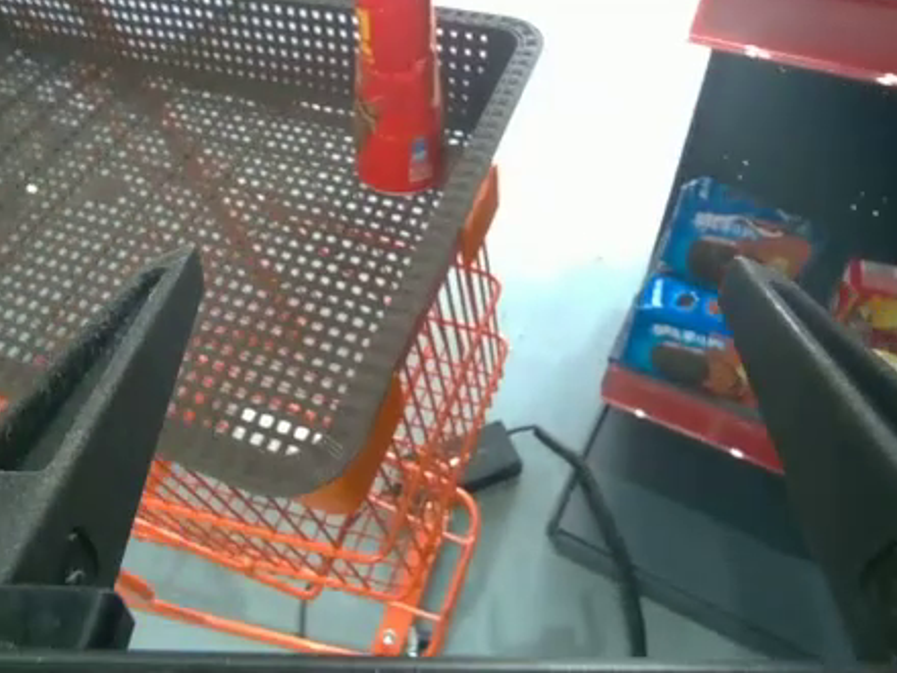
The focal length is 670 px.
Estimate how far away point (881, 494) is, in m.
0.084
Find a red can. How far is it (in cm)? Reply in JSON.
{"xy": [388, 72], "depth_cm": 36.3}
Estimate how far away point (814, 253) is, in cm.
64.6
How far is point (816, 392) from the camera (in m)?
0.099
